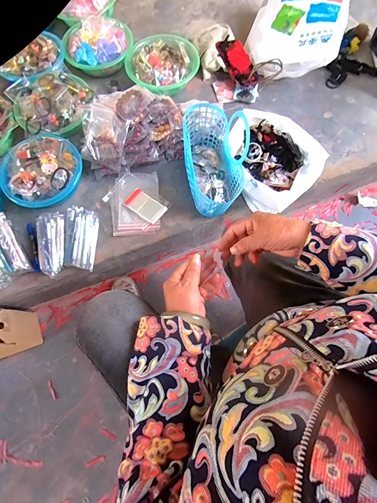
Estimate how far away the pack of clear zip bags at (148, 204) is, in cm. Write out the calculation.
Edge pixels: (129, 195), (161, 217)
Physical size ≈ 11.2 cm
Size in the image = sqrt((161 - 129)^2 + (217 - 195)^2) = 39 px
Focal length ≈ 260 px
Depth = focal length * physical size / size in the image = 260 * 11.2 / 39 = 74.7 cm
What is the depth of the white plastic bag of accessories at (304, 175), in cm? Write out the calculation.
Edge pixels: (275, 113), (275, 213)
Physical size ≈ 28.1 cm
Size in the image = 213 - 113 = 100 px
Depth = focal length * physical size / size in the image = 260 * 28.1 / 100 = 73.1 cm
